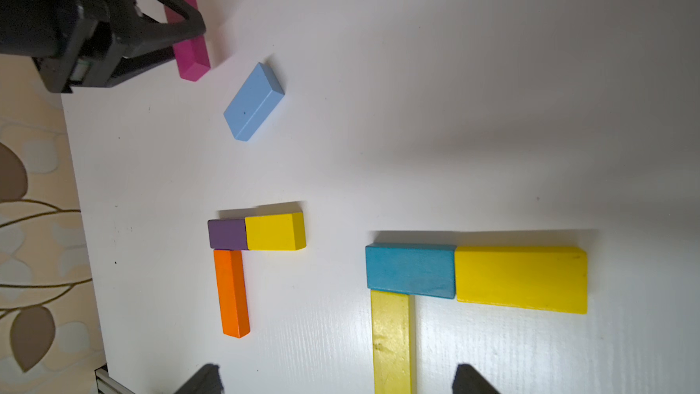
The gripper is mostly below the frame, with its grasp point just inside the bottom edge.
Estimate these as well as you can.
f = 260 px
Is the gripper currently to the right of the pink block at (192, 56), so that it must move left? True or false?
true
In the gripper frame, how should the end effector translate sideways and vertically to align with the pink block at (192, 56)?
left 126 mm and up 114 mm
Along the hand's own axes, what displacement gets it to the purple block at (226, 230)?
left 109 mm, down 28 mm and forward 176 mm
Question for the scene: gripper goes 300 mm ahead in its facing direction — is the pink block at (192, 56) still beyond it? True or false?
false
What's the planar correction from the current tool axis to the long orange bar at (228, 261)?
left 107 mm and down 56 mm
